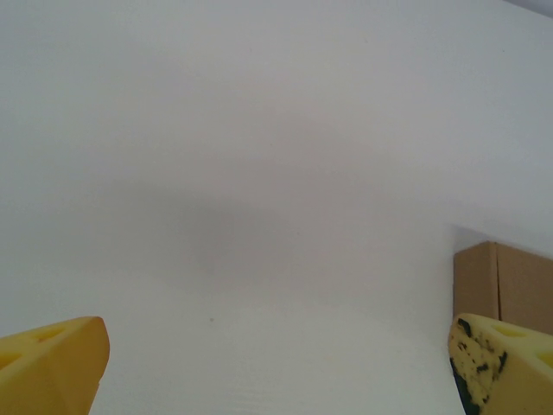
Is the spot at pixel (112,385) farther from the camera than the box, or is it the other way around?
box
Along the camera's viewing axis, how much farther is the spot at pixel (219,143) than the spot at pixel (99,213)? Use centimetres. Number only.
4.1
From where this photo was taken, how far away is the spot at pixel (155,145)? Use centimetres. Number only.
26.8
